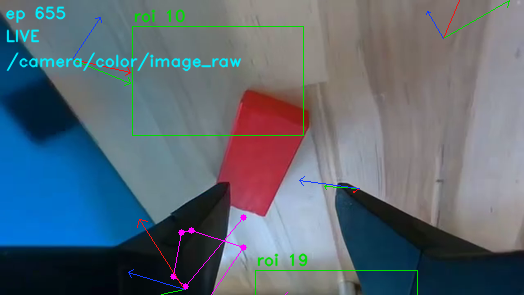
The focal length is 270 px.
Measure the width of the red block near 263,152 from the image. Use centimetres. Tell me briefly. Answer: I'd put it at 3.0 cm.
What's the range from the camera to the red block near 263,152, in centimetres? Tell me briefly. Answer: The depth is 11.9 cm.
